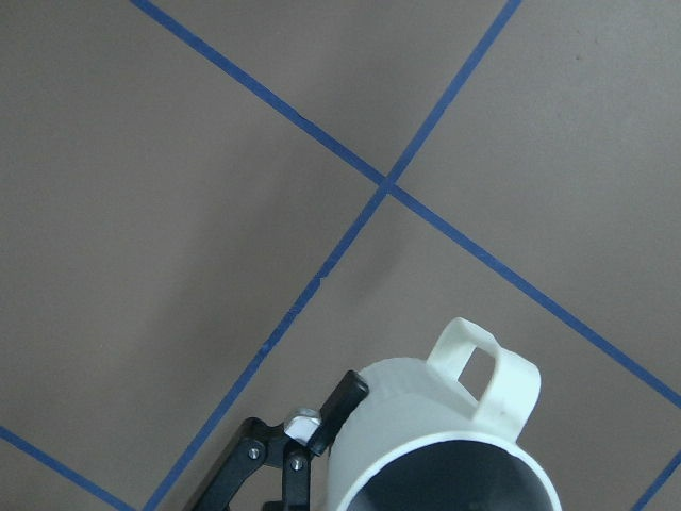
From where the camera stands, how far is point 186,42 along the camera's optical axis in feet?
1.371

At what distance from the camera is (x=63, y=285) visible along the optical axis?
1.446ft

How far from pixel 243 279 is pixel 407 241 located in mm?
151

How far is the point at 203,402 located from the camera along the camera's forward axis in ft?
1.507

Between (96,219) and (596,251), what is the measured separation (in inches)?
17.71

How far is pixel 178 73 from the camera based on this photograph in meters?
0.421

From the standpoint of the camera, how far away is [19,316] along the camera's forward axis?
0.443 m

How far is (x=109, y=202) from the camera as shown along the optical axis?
1.419ft

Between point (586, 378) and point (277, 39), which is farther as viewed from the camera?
point (586, 378)

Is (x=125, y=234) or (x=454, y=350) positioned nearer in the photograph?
(x=454, y=350)

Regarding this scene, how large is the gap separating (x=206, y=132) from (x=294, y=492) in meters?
0.311

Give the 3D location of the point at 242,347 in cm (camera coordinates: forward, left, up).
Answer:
(45.4, 9.1, -8.2)

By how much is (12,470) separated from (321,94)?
0.450m

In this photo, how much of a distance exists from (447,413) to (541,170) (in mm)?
312

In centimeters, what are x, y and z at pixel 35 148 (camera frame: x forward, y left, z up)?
(42.4, 26.3, 9.5)

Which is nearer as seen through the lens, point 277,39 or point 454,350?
point 454,350

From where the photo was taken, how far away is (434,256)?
44.9cm

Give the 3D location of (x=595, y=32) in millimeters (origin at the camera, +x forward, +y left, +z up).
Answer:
(427, -220, 196)

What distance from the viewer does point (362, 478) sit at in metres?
0.181

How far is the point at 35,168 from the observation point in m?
0.427

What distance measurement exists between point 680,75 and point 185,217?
0.454 meters
